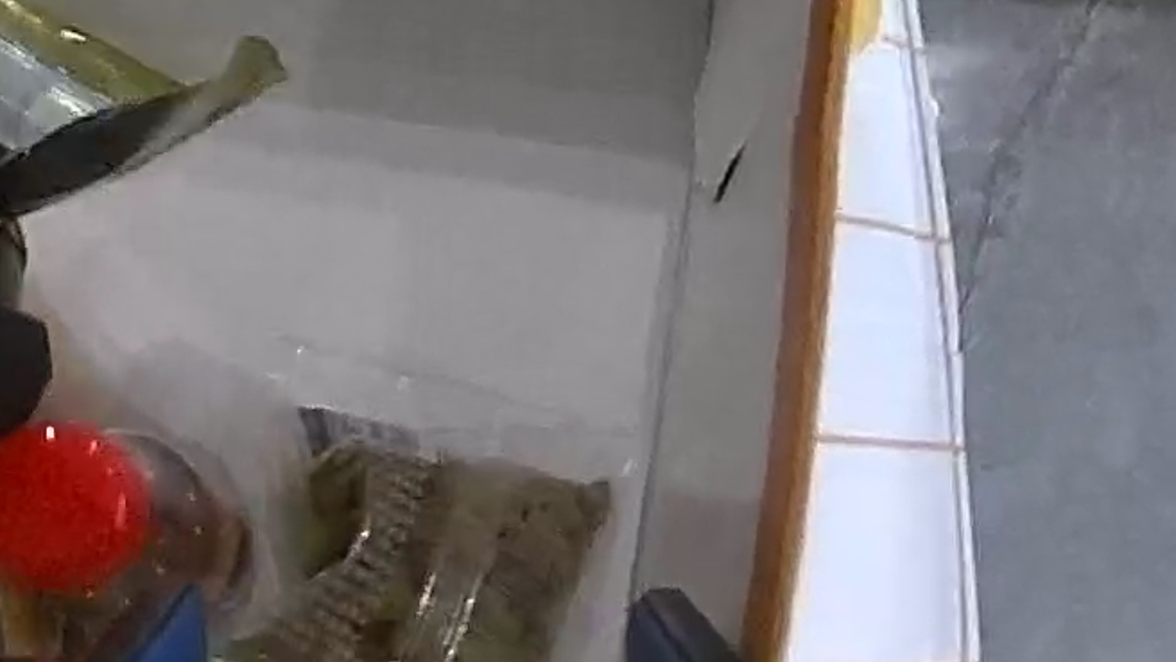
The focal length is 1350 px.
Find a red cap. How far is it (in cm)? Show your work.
Location: (58, 496)
Endpoints: (17, 430), (106, 582)
Apparent size = √((106 − 17)² + (582 − 430)²) = 176 px
True size ≈ 2.3 cm
Depth = focal length × true size ÷ apparent size = 1350 × 2.3 ÷ 176 = 17.6 cm
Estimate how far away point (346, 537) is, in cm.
25.5
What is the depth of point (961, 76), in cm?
72.7
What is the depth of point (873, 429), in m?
0.27
